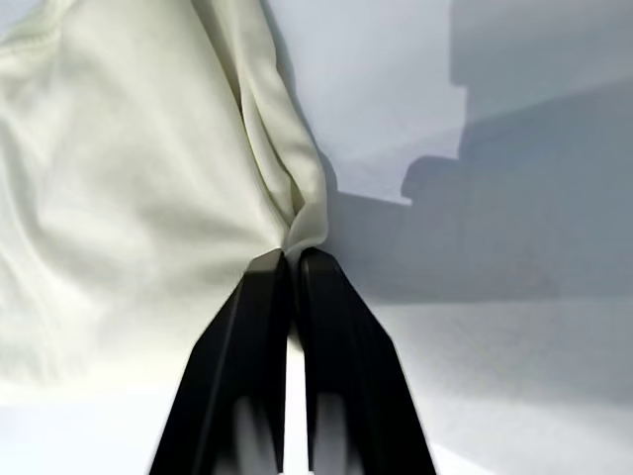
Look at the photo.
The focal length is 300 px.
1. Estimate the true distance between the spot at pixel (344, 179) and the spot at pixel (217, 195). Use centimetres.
4.6 centimetres
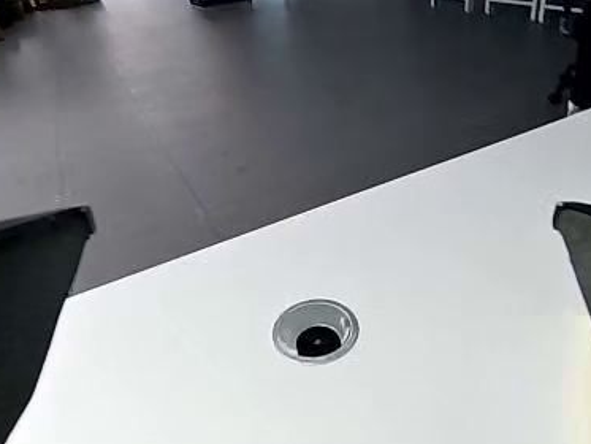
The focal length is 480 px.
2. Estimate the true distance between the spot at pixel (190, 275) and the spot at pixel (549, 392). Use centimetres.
30.1 centimetres
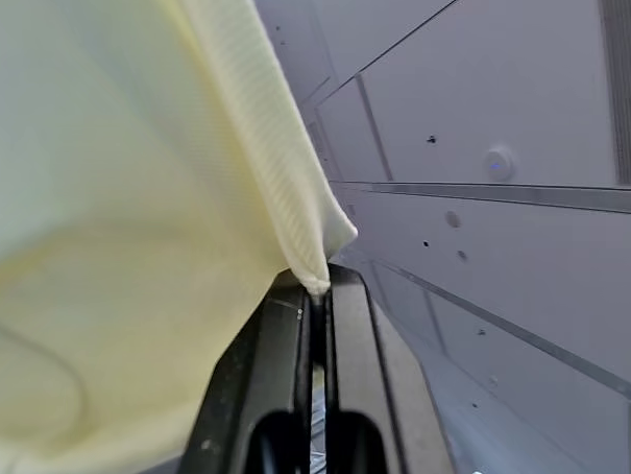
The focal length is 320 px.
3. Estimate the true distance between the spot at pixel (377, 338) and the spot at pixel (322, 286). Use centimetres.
1.7 centimetres
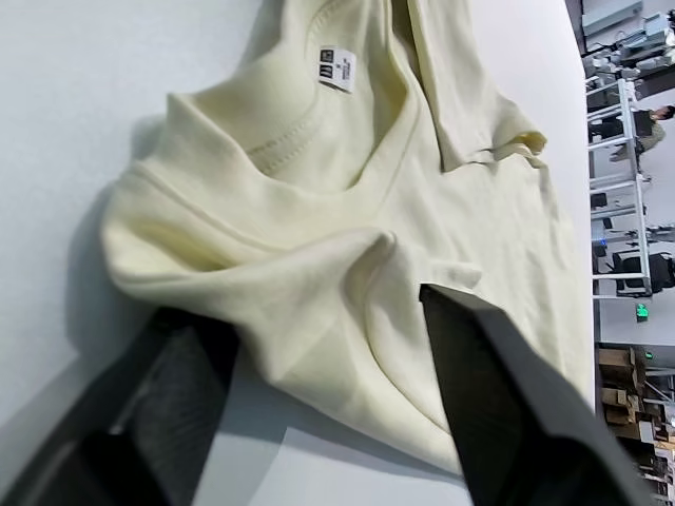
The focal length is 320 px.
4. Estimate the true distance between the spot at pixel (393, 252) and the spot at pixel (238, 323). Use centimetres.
7.2 centimetres
